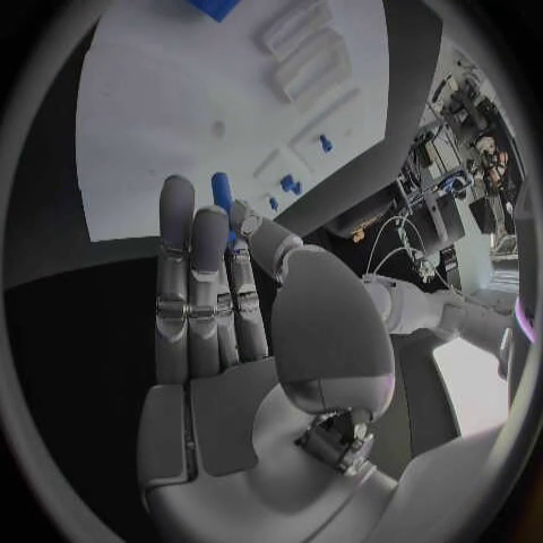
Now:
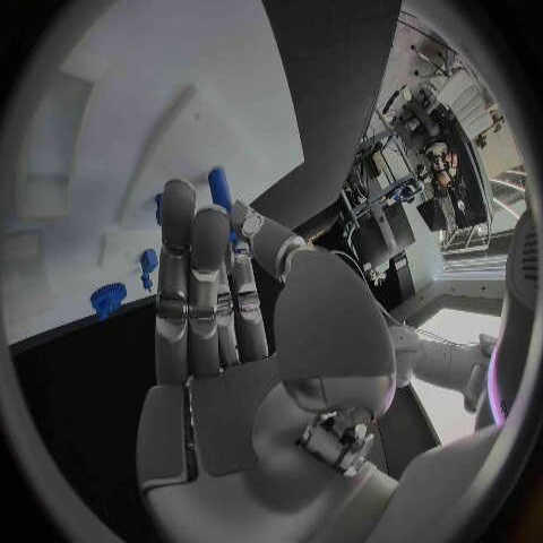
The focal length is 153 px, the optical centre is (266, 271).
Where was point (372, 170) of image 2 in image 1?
[424, 159]
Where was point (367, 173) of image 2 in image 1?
[419, 162]
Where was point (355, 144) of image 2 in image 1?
[414, 131]
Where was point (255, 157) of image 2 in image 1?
[364, 131]
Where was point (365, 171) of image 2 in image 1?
[418, 159]
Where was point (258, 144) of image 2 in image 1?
[368, 124]
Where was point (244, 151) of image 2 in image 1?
[362, 126]
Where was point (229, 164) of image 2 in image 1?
[353, 131]
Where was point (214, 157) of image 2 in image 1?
[350, 125]
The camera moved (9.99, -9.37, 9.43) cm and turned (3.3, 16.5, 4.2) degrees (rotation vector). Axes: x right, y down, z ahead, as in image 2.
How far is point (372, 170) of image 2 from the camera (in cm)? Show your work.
Same point in image 1: (424, 159)
Lens distortion: too large to triangulate
Depth by eye ≈ 94.7 cm
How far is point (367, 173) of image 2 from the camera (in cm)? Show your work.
Same point in image 1: (419, 162)
Lens distortion: too large to triangulate
Depth by eye ≈ 101.0 cm
